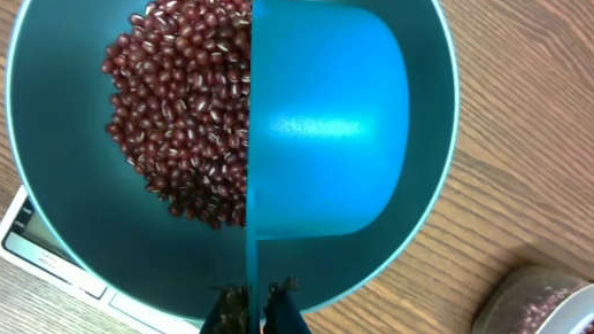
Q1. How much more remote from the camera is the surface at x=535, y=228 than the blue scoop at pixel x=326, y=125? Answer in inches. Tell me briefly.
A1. Around 7.6 in, I think.

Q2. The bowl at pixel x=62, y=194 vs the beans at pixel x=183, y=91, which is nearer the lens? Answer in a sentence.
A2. It looks like the bowl is nearer.

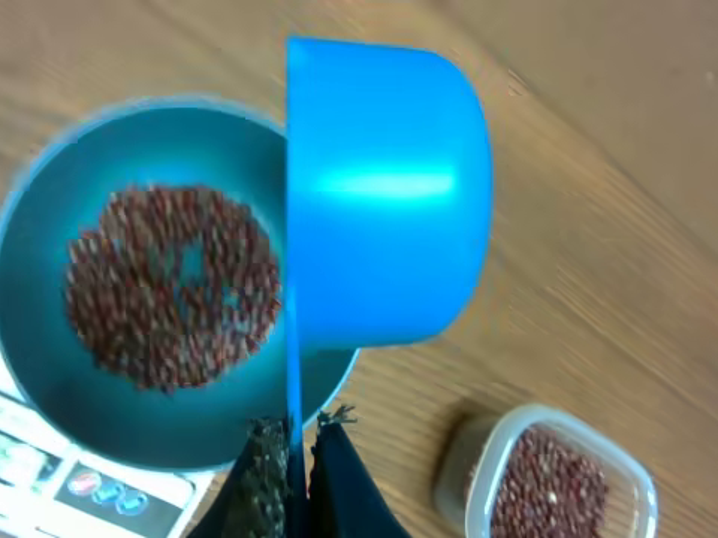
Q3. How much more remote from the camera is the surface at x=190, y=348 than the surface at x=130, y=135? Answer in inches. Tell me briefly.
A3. Around 1.7 in, I think.

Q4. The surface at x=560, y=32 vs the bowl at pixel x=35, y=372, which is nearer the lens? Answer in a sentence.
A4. It looks like the bowl at pixel x=35, y=372 is nearer.

